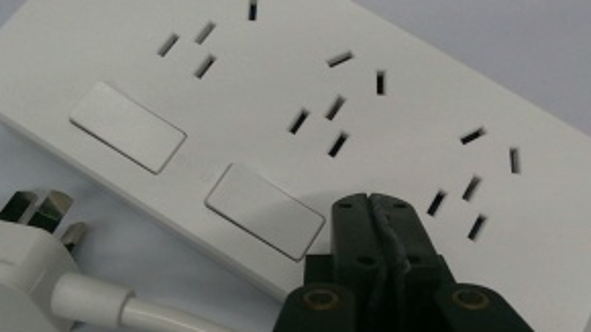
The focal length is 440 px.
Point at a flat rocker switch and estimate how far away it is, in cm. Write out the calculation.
Pixel: (267, 210)
Endpoints: (219, 181), (311, 241)
Apparent span = sqrt((311 - 219)^2 + (241 - 181)^2) = 110 px
True span ≈ 2.9 cm
Depth = focal length * true span / apparent span = 440 * 2.9 / 110 = 11.6 cm
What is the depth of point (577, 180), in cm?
12.3
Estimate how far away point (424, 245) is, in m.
0.084
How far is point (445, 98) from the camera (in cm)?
12.6
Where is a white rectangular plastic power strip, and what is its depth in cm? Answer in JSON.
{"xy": [355, 117], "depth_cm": 12.3}
